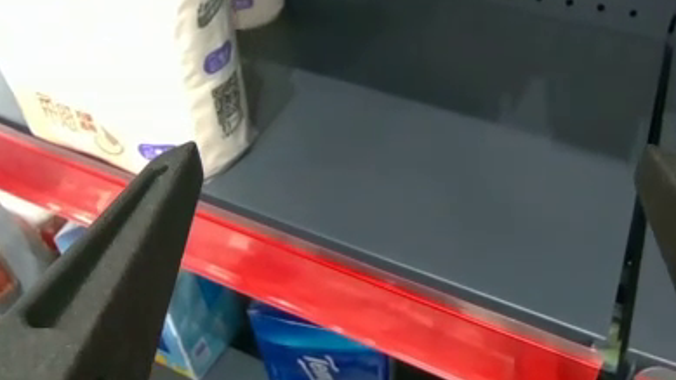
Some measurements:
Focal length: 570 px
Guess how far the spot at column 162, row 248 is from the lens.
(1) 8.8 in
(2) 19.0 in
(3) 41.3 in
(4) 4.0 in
4

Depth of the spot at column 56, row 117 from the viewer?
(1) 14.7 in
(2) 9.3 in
1

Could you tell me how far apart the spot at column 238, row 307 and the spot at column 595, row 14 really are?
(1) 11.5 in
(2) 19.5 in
2

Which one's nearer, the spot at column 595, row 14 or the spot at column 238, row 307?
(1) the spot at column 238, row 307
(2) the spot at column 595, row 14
2

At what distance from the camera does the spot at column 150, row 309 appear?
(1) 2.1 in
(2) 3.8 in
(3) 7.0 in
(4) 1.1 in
2

